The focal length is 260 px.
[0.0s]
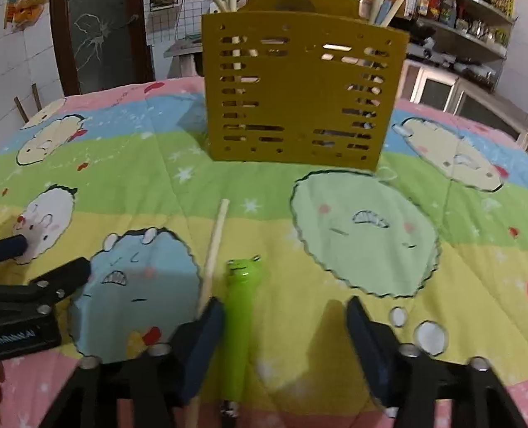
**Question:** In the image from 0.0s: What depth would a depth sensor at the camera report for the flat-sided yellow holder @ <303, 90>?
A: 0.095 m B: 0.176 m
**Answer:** B

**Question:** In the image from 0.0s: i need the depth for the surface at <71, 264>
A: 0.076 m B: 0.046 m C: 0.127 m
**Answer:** C

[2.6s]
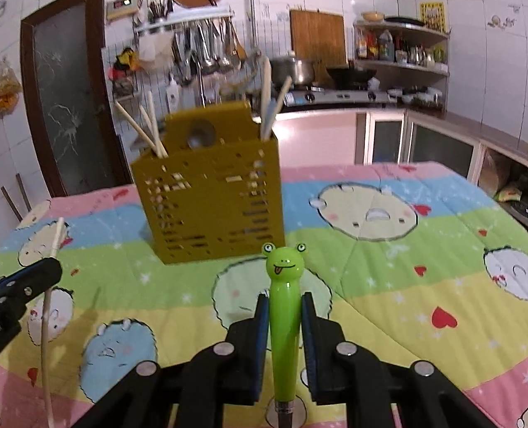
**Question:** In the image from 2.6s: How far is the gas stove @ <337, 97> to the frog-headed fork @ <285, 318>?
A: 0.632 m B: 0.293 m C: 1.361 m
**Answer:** C

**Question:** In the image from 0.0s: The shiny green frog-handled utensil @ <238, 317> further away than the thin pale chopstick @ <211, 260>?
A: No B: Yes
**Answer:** A

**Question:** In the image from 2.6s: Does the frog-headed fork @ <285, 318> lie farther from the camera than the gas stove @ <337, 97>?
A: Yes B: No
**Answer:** B

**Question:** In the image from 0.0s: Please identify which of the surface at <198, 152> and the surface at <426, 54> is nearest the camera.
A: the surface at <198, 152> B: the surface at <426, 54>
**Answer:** A

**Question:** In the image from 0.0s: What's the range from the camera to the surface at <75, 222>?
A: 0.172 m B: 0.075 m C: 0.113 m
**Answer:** A

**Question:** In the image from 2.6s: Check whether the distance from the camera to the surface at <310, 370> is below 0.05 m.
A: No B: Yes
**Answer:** A

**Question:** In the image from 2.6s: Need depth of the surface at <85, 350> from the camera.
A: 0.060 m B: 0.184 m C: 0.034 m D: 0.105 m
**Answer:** B

